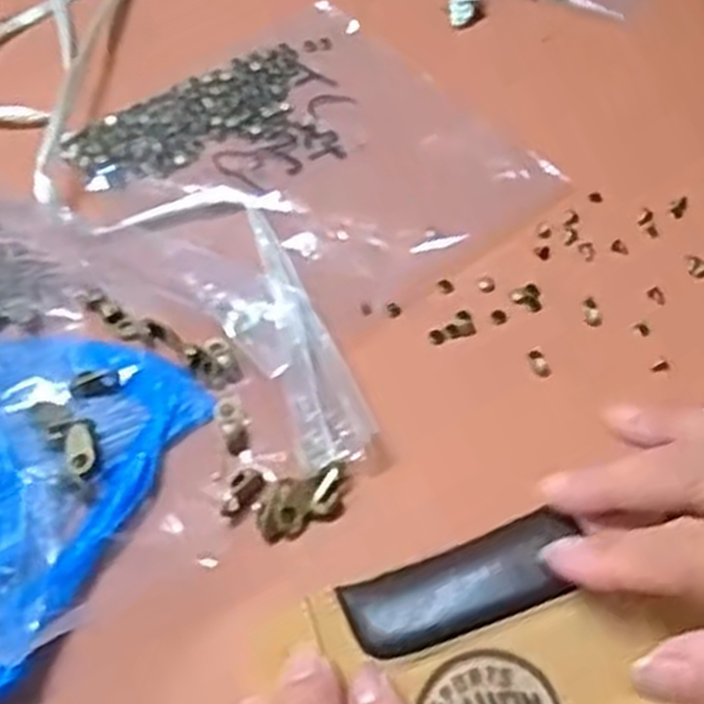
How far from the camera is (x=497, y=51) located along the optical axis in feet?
1.459

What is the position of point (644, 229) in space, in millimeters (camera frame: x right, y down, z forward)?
(111, -46, 382)

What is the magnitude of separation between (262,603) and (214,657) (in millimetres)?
19

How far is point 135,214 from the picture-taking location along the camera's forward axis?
397 millimetres

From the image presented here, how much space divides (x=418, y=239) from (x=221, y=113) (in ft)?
0.348

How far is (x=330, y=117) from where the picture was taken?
424mm

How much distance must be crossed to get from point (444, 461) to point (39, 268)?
6.50 inches

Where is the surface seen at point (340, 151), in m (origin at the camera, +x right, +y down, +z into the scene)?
(-0.005, -0.081, 0.413)

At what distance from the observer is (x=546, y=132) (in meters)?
0.412

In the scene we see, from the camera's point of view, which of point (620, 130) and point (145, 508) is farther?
point (620, 130)

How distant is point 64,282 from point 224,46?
14.0 centimetres

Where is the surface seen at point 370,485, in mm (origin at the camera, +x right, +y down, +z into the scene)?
(6, 42, 328)

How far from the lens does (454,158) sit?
0.409 metres

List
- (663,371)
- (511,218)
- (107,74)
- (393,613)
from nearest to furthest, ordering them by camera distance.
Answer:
(393,613) < (663,371) < (511,218) < (107,74)

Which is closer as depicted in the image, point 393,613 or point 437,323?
point 393,613

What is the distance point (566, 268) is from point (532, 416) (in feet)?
0.221

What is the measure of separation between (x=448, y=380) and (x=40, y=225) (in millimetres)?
164

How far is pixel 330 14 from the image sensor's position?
0.461 metres

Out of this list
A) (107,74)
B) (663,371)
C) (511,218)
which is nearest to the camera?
(663,371)

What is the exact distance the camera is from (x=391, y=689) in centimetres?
28.4

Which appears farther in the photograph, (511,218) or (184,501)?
(511,218)

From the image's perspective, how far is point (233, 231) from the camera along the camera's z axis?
38.6 centimetres

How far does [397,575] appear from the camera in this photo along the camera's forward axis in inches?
12.03
